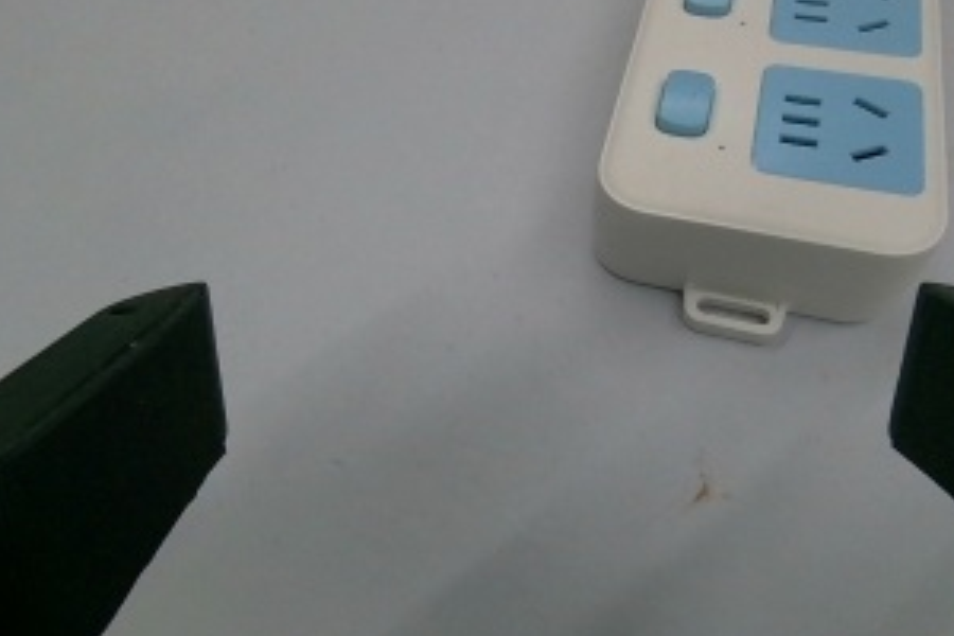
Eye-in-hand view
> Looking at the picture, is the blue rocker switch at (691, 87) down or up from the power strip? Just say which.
up
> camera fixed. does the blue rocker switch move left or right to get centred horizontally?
left
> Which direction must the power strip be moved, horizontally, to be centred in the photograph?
left
